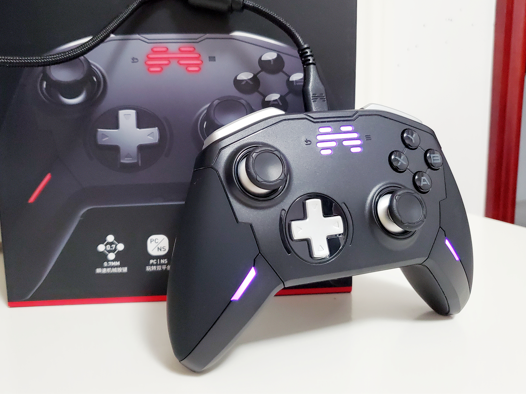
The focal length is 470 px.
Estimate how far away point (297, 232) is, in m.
0.187
